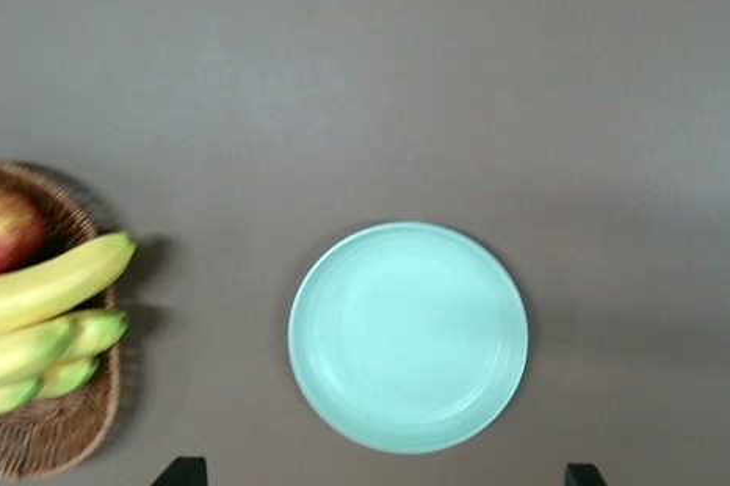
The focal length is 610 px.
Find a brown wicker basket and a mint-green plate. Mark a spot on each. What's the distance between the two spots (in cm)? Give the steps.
Brown wicker basket: pixel (41, 439), depth ~ 54.7 cm
Mint-green plate: pixel (408, 326), depth ~ 52.5 cm
Gap in the image plane ~ 35.0 cm
Depth gap = 54.7 - 52.5 = 2.2 cm
Distance = sqrt(gap in the image plane**2 + depth gap**2) = sqrt(35.0**2 + 2.2**2) = 35.1 cm
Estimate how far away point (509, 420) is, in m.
0.54
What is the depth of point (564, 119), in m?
0.49
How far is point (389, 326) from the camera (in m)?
0.53
